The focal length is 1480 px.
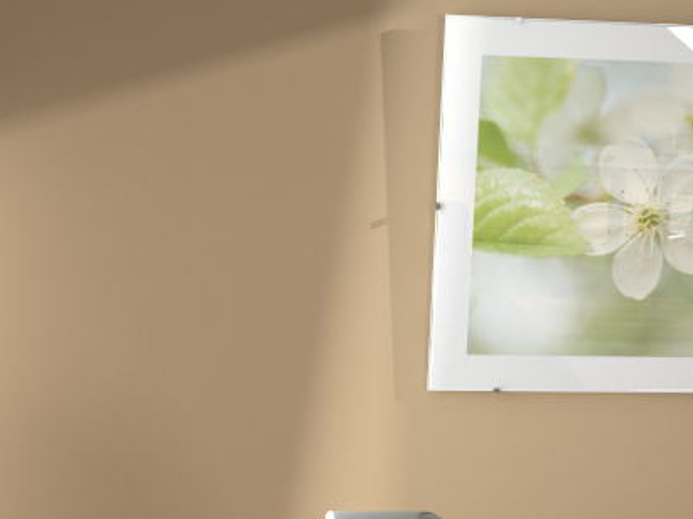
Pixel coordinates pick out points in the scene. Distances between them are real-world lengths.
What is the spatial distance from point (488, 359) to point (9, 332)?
1.02m

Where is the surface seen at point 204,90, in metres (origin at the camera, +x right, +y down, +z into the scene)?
(-0.30, -0.36, 3.11)

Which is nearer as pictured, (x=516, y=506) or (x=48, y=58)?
(x=48, y=58)

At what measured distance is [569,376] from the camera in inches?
129

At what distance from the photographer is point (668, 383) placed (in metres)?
3.29

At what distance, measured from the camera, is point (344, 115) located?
3149 mm

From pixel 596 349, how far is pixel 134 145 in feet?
3.59

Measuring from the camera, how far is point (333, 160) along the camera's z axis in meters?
3.16

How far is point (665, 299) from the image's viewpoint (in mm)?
3254

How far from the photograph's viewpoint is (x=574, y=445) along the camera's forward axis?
332cm

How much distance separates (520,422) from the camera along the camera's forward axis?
330 centimetres

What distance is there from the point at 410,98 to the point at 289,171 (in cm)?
30

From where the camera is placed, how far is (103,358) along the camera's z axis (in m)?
3.19

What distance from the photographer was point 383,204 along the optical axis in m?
3.19

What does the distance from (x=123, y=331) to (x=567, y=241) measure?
972mm

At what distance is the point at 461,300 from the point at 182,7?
860mm

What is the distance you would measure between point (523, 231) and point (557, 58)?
0.38 metres

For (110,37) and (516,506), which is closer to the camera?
(110,37)

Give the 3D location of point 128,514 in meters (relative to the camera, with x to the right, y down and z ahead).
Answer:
(-0.47, 0.55, 3.26)

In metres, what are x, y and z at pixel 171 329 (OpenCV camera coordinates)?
(-0.37, 0.15, 3.20)
